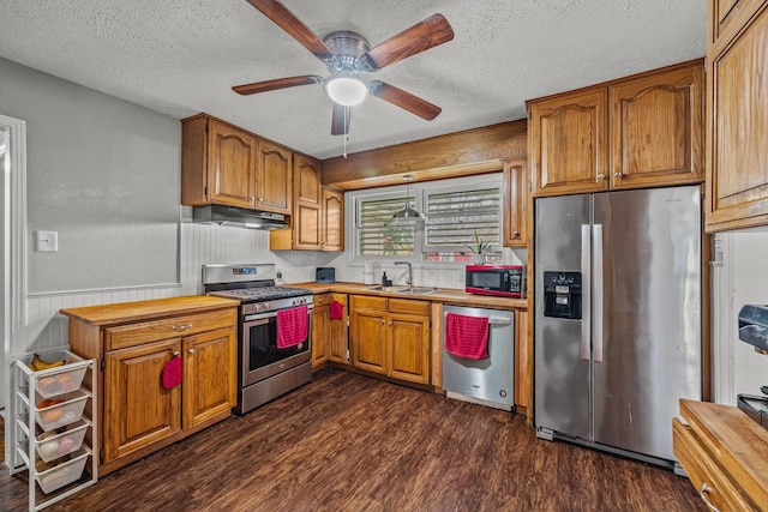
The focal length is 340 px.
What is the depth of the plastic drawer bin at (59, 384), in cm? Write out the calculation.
Edges: (36, 389), (84, 377)
True size ~ 27.7 cm
Size in the image = sqrt((84 - 36)**2 + (389 - 377)**2) = 49 px
Distance = focal length * true size / size in the image = 340 * 27.7 / 49 = 192.2 cm
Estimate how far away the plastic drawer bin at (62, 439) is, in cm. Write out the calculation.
Edges: (35, 446), (89, 425)
True size ~ 31.8 cm
Size in the image = sqrt((89 - 35)**2 + (446 - 425)**2) = 58 px
Distance = focal length * true size / size in the image = 340 * 31.8 / 58 = 186.4 cm
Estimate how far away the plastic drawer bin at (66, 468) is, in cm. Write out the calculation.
Edges: (37, 483), (89, 453)
True size ~ 32.7 cm
Size in the image = sqrt((89 - 37)**2 + (483 - 453)**2) = 60 px
Distance = focal length * true size / size in the image = 340 * 32.7 / 60 = 185.3 cm
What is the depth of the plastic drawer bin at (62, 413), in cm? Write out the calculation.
Edges: (35, 419), (89, 397)
True size ~ 32.2 cm
Size in the image = sqrt((89 - 35)**2 + (419 - 397)**2) = 58 px
Distance = focal length * true size / size in the image = 340 * 32.2 / 58 = 188.8 cm
